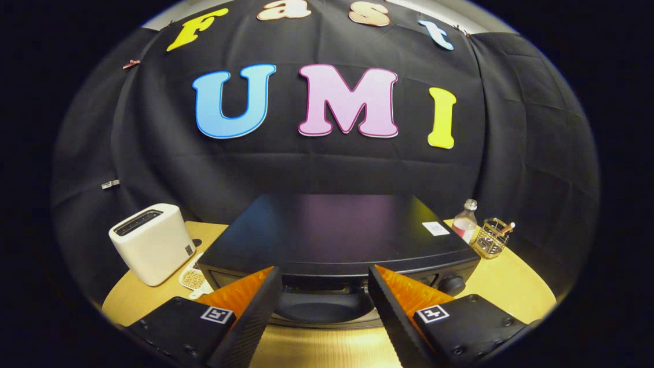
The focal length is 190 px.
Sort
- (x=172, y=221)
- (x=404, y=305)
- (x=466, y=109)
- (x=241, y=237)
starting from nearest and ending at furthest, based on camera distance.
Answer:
(x=404, y=305)
(x=241, y=237)
(x=172, y=221)
(x=466, y=109)

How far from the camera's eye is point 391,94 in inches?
23.65

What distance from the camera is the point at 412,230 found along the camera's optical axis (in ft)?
0.759

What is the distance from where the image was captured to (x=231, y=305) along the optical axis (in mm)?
74

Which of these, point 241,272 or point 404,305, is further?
point 241,272

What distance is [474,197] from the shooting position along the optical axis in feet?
2.608

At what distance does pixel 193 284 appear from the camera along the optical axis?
0.284 m

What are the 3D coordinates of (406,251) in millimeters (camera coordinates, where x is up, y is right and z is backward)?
(-86, 90, -188)

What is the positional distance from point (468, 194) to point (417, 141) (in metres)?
0.467

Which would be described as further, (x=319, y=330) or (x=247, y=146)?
(x=247, y=146)

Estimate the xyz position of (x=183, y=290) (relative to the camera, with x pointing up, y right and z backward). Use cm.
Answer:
(-27.4, -33.1, -26.9)

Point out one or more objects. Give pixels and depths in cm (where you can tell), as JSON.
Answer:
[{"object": "small bottle", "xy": [463, 222], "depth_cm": 34.8}, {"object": "wooden table", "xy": [307, 359]}, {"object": "round knob", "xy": [451, 285], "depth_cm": 15.9}, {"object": "white pop-up toaster", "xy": [151, 243]}, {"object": "dark glass door", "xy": [320, 311]}, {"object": "wire basket", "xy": [493, 237]}]

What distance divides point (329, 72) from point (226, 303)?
2.349 ft

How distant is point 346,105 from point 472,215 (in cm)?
54.0

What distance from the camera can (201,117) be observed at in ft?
1.786

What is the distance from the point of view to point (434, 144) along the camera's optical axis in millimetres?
678

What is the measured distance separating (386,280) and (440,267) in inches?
3.75

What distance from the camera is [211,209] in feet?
2.123
